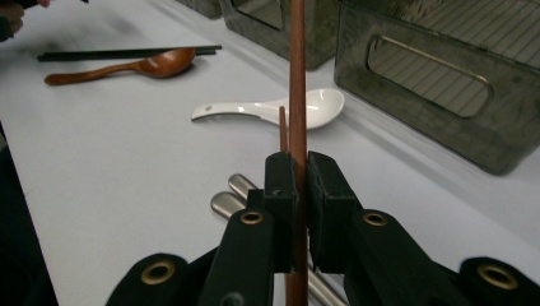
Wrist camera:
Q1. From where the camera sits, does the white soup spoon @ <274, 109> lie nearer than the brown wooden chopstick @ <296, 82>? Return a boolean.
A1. false

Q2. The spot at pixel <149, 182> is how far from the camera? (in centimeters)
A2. It's roughly 21.7 cm from the lens.

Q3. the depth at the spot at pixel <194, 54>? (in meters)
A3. 0.289 m.

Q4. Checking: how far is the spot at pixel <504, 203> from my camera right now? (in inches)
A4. The spot at pixel <504, 203> sits about 6.7 in away.

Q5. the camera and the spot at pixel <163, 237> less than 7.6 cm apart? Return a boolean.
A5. false

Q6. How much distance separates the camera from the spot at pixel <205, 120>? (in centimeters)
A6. About 25.1 cm from the camera.

